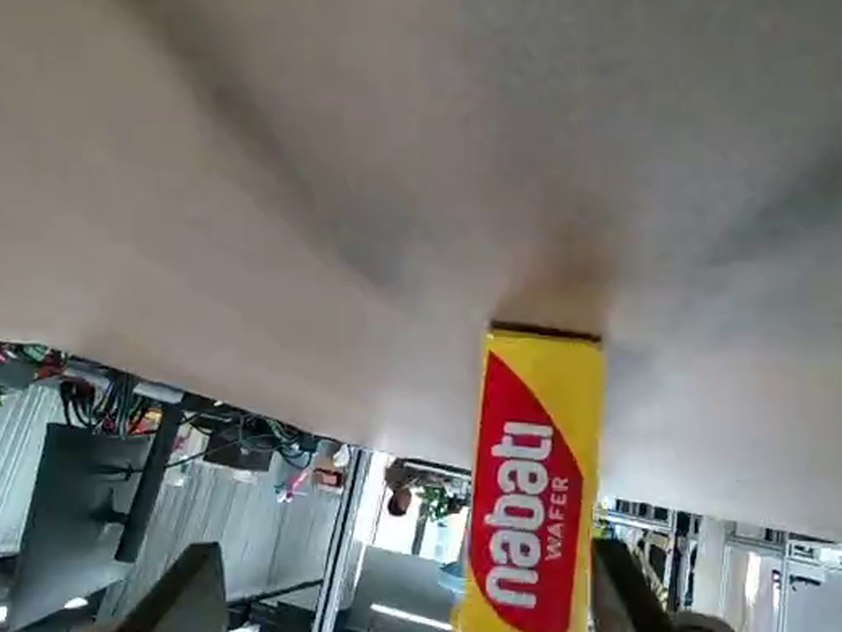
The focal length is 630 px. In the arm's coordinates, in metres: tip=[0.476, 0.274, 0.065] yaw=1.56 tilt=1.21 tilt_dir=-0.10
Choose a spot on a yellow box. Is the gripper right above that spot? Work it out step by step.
Yellow box: pixel (522, 616)
Going straight down, the gripper lands at: (469, 292)
Offset right in the picture ≈ 0.031 m
Offset up in the picture ≈ -0.011 m
Picture right, in the arm's axes = (cos(yaw), sin(yaw)) = (cos(1.56), sin(1.56)) = (0.011, 1.000)
Picture up, in the arm's axes = (-sin(yaw), cos(yaw)) = (-1.000, 0.011)
Move = offset right · picture right + offset up · picture up = 0.031 · (0.011, 1.000) + (-0.011) · (-1.000, 0.011) = (0.011, 0.031) m
Goal = tip + move = (0.476, 0.274) + (0.011, 0.031) = (0.487, 0.305) m
Length of the move = √(0.011² + 0.031²) = 0.033 m
Lined up (within 0.02 m)? 0.033 ≥ 0.02, so no
